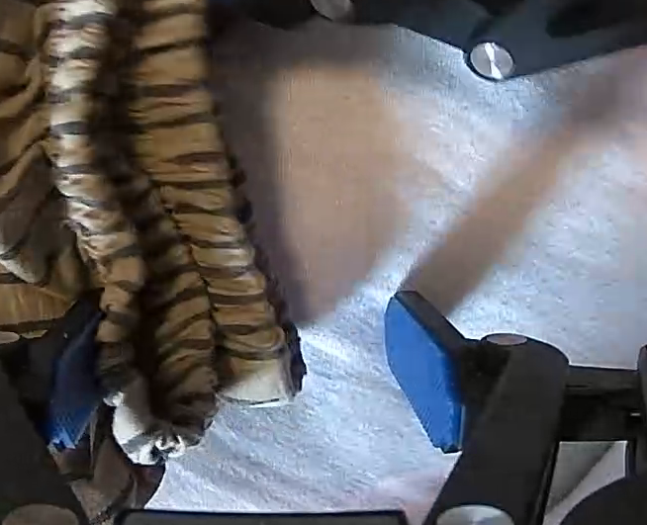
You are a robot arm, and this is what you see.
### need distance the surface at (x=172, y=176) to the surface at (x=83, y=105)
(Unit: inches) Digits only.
0.9

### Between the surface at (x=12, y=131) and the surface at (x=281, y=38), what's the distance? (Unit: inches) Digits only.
2.2

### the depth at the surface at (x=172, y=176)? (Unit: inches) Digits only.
5.2

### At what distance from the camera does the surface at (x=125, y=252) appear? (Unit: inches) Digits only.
5.1

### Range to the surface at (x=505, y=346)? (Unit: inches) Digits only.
4.2

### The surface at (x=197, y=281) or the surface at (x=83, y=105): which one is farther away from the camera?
surface at (x=197, y=281)

